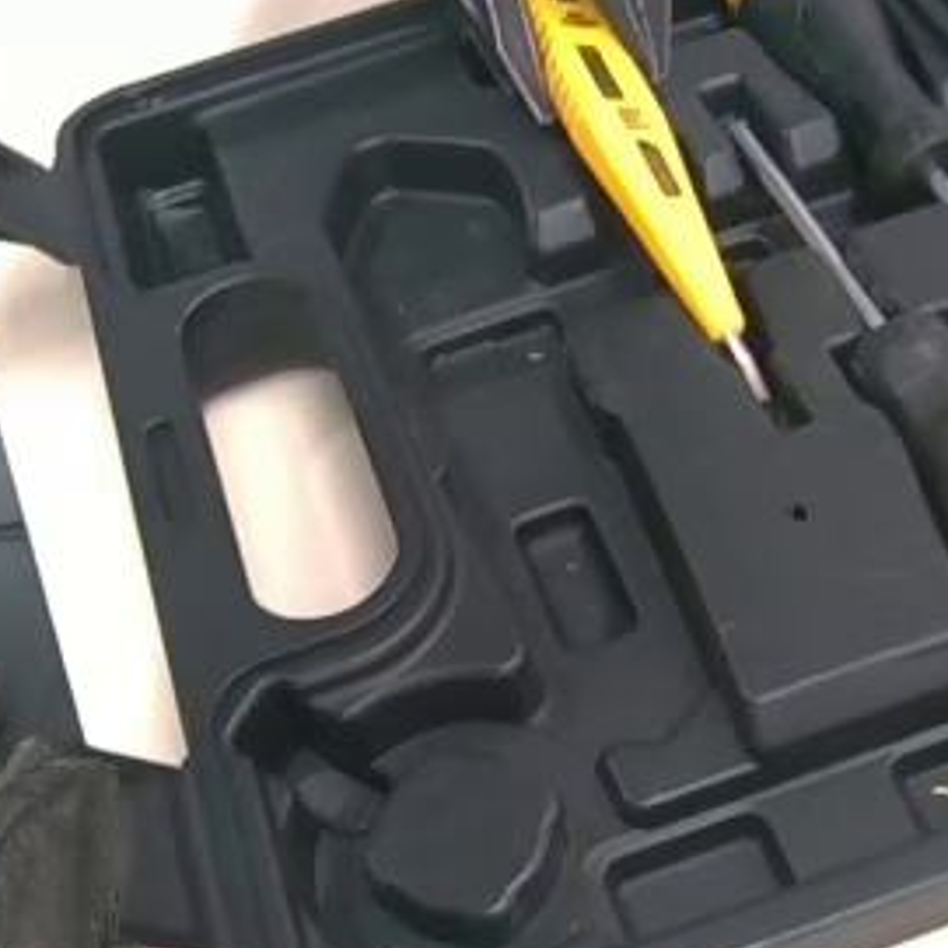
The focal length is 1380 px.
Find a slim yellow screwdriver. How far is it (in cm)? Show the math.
Pixel: (599, 92)
Endpoints: (602, 187), (677, 149)
Apparent size = sqrt((677 - 602)**2 + (187 - 149)**2) = 84 px
Real size ~ 1.7 cm
Depth = focal length * real size / apparent size = 1380 * 1.7 / 84 = 27.9 cm
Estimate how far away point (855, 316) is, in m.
0.26
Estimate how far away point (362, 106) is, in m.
0.31
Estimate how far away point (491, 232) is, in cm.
29.1
